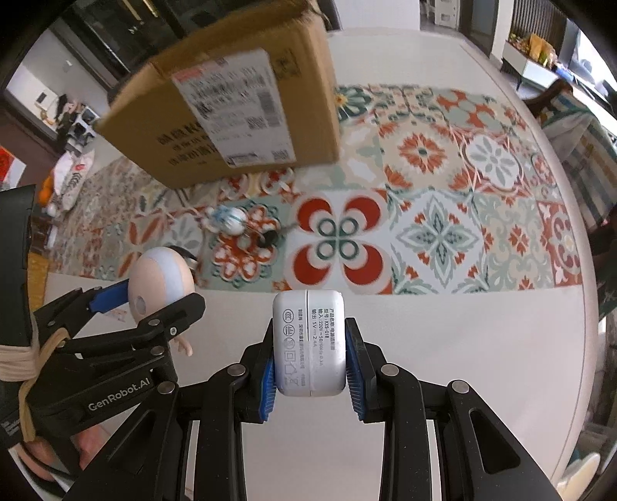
What's the as-the-crow-flies distance from the surface at 174,376 to the surface at 317,122?
[A] 0.203 meters [B] 1.355 meters [C] 0.382 meters [D] 0.720 meters
A

how far away is the surface at 432,145 from the camera in this shot
[A] 0.212 meters [B] 1.021 meters [C] 0.466 meters
A

camera to the surface at 194,244 distance pls
[A] 0.385 meters [B] 0.242 meters [C] 0.096 meters [D] 0.152 meters
B

distance from camera to the surface at 174,376?
[A] 0.092 meters [B] 0.152 meters
A

Between the surface at 432,145 and the surface at 499,171, how far is it?
[A] 0.085 meters [B] 0.309 meters [C] 0.162 meters
A

Do you think the surface at 499,171 or the surface at 494,328 is closer to the camera?
[A] the surface at 499,171 [B] the surface at 494,328
B

